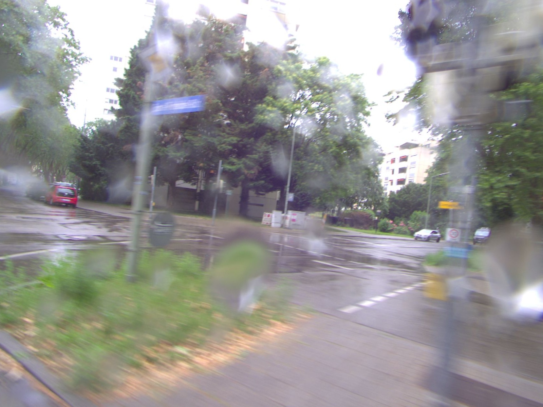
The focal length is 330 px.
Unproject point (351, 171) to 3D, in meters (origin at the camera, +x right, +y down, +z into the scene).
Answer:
(8.16, -3.10, 33.49)

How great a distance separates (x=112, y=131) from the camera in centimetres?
3496

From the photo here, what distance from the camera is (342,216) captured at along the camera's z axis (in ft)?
162

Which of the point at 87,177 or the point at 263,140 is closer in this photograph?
the point at 263,140

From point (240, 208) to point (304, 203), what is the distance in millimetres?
12042

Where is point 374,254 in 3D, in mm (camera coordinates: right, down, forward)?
(5141, 2447, 16376)

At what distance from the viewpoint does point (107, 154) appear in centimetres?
3797

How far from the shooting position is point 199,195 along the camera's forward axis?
37.8 metres

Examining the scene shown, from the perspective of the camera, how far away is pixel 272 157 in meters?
28.3

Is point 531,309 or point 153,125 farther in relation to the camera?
point 153,125

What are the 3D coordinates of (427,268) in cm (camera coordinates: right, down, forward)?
(660, 264, 1369)

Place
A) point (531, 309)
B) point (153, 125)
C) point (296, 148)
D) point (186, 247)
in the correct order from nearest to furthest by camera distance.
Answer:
point (531, 309) → point (186, 247) → point (153, 125) → point (296, 148)

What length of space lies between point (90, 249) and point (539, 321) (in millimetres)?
9994

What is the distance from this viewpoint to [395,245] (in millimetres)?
25089

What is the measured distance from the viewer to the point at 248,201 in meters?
35.6

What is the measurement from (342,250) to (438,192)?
164 ft

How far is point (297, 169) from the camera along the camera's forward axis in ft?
98.8

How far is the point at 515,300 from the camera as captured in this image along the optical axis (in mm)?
8663

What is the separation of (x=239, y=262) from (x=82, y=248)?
3732 millimetres

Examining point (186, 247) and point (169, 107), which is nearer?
point (169, 107)

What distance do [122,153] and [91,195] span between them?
7681 mm

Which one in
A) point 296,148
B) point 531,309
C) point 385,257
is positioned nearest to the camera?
point 531,309

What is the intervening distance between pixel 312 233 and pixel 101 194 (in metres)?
24.8
